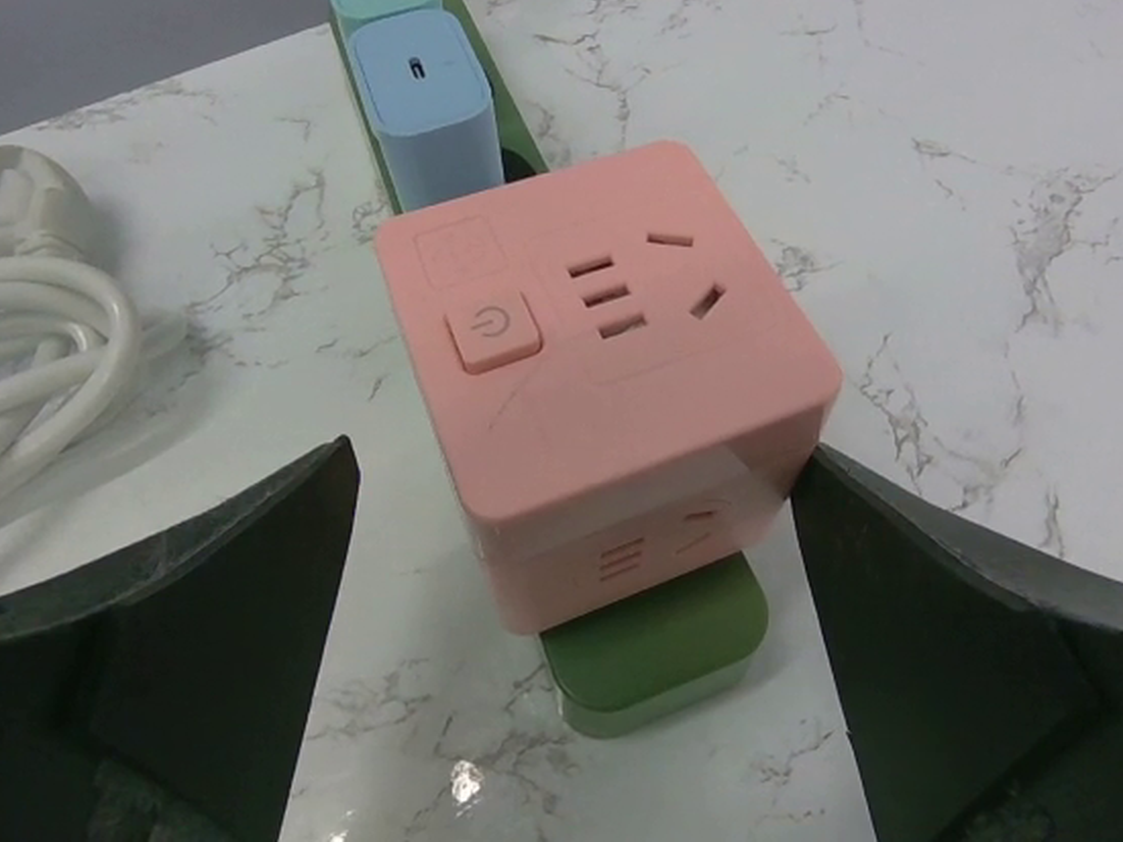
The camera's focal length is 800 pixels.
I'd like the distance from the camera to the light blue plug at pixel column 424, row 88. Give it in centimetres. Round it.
18
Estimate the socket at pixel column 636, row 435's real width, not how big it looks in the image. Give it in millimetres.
58
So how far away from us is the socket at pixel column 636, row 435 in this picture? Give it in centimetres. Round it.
11
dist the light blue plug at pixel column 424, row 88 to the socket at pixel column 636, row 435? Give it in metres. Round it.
0.11
